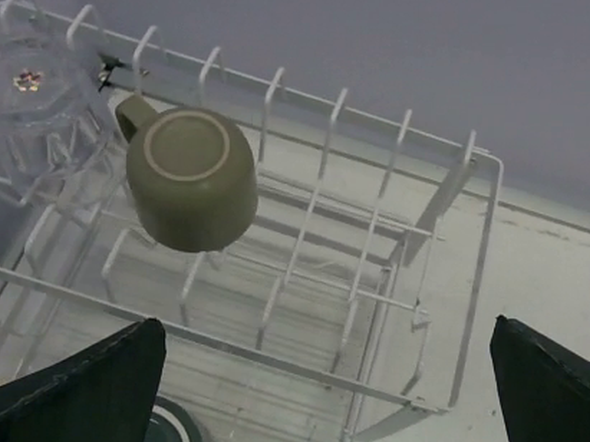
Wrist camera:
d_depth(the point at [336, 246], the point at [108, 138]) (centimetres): 24.7
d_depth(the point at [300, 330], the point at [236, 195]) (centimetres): 23.6
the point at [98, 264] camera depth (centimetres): 54.4
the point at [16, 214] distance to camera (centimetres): 55.4
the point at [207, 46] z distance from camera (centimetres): 59.2
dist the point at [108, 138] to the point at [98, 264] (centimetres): 26.1
